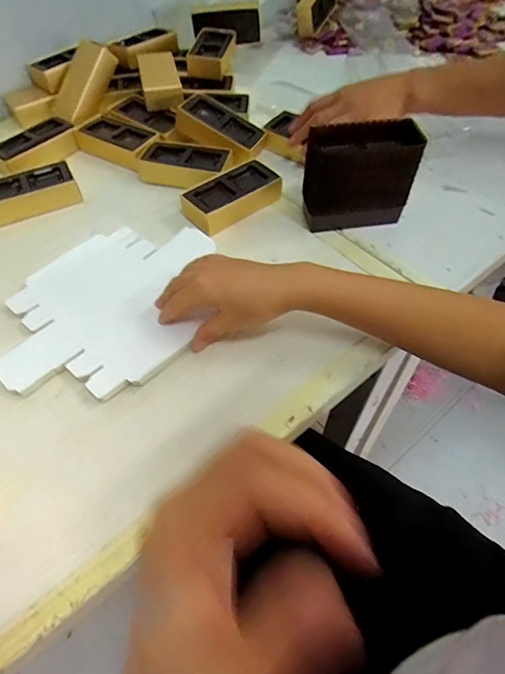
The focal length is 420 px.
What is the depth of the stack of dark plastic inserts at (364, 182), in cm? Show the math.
Opposite edges: (303, 173), (417, 173)
Actual span ≈ 12.7 cm
Span in pixels = 417 − 303 = 114 px
Distance from the camera = focal length × actual span / span in pixels = 420 × 12.7 / 114 = 46.8 cm
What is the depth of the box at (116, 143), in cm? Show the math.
Opposite edges: (80, 127), (144, 152)
Actual span ≈ 9.6 cm
Span in pixels = √((144 − 80)² + (152 − 127)²) = 69 px
Distance from the camera = focal length × actual span / span in pixels = 420 × 9.6 / 69 = 58.4 cm
